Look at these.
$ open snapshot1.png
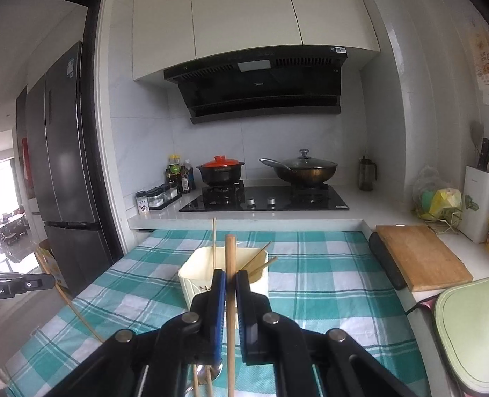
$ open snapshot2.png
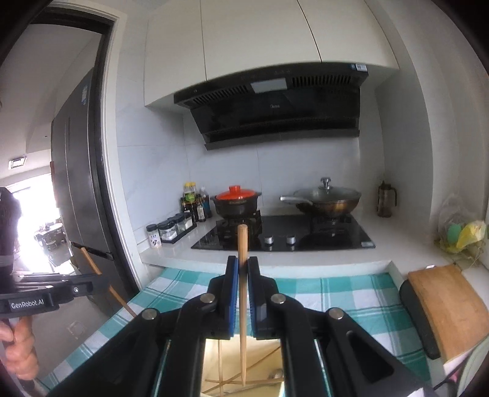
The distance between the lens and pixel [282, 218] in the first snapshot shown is 79.9 centimetres.
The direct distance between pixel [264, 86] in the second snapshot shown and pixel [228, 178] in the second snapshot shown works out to 61.7 centimetres.
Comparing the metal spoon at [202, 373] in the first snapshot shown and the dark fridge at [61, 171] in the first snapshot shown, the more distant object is the dark fridge.
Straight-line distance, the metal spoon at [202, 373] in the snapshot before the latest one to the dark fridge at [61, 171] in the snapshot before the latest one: 126.8 centimetres.
